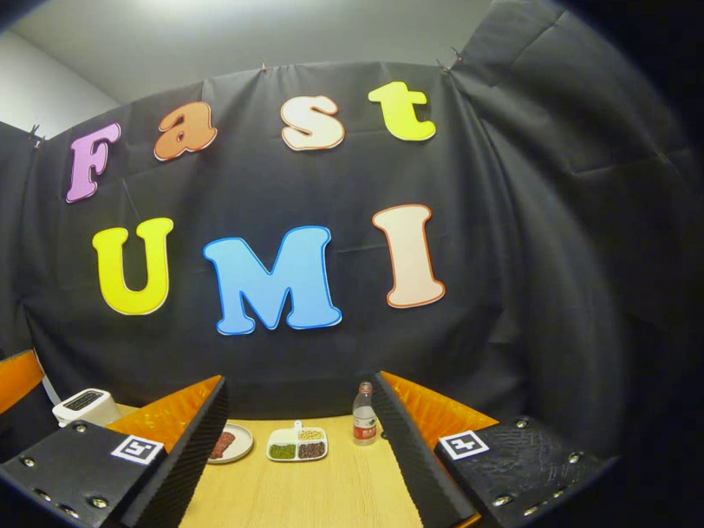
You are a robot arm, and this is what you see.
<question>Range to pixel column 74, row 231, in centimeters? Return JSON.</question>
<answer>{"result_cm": 59.9}</answer>
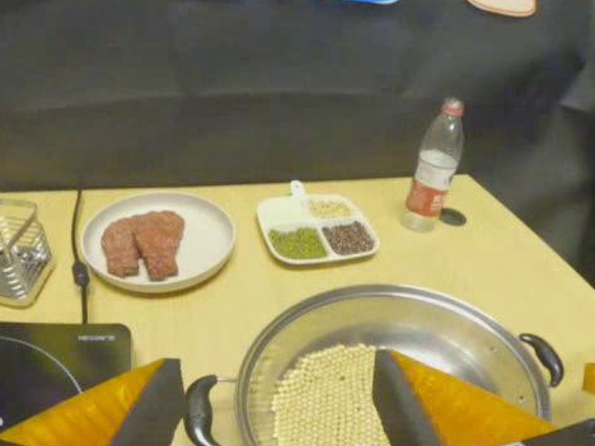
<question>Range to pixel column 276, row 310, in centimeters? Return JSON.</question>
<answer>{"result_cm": 48.4}</answer>
